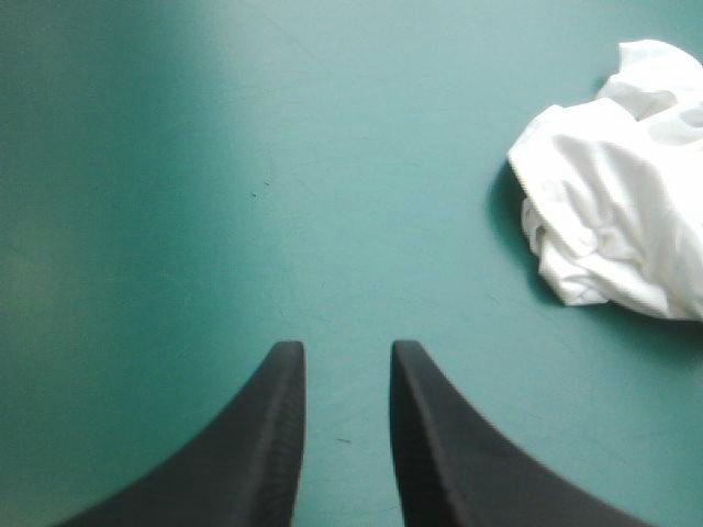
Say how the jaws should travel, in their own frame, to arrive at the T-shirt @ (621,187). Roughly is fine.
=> 7 inches to the right, 1 inch down, 9 inches forward.
